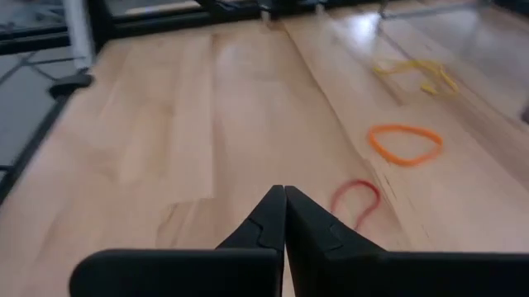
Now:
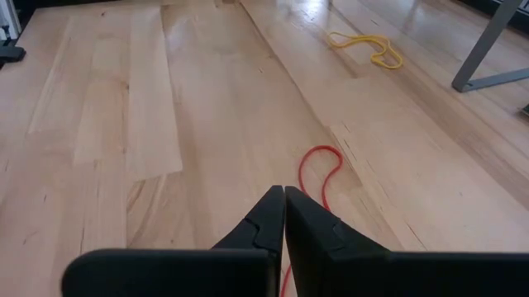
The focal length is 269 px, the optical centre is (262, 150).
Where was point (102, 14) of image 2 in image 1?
[160, 44]
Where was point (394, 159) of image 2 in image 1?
[442, 201]
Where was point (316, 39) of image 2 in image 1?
[360, 65]
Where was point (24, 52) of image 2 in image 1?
[91, 79]
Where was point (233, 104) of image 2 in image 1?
[269, 131]
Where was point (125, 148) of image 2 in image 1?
[163, 170]
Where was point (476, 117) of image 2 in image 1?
out of view
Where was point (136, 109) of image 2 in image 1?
[178, 133]
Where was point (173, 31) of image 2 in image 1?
[220, 59]
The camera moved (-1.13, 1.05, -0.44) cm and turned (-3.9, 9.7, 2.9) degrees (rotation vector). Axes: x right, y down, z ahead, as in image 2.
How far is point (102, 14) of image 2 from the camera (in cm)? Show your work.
Same point in image 1: (160, 44)
Lens distortion: small
With the camera's turn undone = (160, 44) rotated by (3.9, -9.7, -2.9) degrees = (93, 19)
Parallax in x = 93 − 102 = -9 px, too small to triangulate
Depth ≈ 43.4 cm
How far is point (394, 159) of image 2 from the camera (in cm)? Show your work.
Same point in image 1: (442, 201)
Lens distortion: small
With the camera's turn undone = (442, 201) rotated by (3.9, -9.7, -2.9) degrees = (383, 171)
Parallax in y = 171 − 159 = 12 px
Pixels from centre = 171 − 150 = 21 px
Depth = (focal length × move down − pixels from centre × move ahead) ÷ parallax = (269 × 1.05 − 21 × (-0.44)) ÷ 12 = (282.45 − (-9.24)) ÷ 12 = 291.69 ÷ 12 = 24.3 cm
